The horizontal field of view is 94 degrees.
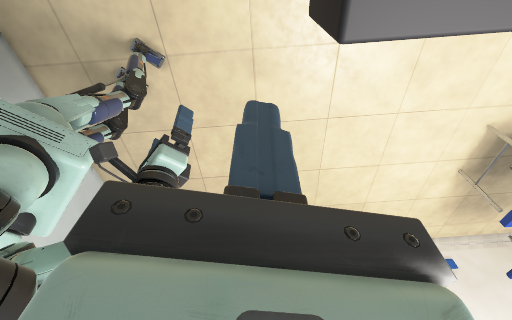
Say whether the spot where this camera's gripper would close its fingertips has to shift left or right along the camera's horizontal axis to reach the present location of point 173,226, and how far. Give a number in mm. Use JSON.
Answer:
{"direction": "left", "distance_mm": 22}

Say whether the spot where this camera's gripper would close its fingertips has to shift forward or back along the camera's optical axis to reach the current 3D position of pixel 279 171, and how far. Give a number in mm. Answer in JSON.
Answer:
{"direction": "back", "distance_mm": 57}

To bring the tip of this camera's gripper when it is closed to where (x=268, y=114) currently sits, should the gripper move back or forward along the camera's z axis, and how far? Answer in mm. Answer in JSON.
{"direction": "back", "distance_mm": 20}

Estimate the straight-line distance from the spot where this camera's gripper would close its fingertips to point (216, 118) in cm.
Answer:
138.5

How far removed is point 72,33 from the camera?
115.6 cm

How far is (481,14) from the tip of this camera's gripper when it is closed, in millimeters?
275

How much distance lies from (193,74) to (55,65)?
710 mm

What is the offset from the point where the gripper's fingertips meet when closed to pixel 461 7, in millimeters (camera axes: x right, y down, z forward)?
(203, -128, 86)

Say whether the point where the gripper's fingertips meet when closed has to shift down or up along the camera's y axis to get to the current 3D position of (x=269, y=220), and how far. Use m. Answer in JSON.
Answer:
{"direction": "down", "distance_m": 0.041}

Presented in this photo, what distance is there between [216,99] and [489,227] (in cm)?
302.7

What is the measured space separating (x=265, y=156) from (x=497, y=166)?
8.517ft

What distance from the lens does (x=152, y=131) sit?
5.041ft

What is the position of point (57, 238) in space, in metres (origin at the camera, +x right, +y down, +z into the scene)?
(-1.144, 0.452, 1.373)

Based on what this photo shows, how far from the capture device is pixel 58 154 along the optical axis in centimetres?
52.3

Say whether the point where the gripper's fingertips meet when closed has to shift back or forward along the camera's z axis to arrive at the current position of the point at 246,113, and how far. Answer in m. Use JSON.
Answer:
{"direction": "back", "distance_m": 0.023}

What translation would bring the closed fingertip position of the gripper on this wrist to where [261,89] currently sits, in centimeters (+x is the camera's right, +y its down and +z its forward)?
(3.0, -38.4, 122.9)

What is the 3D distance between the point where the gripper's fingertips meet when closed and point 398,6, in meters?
0.21

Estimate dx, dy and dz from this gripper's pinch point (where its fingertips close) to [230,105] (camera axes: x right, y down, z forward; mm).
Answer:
(-156, -305, 1287)

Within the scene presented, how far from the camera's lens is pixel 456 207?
7.237 feet

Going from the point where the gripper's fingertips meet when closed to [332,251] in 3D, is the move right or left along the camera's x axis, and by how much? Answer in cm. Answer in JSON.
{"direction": "right", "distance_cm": 1.8}
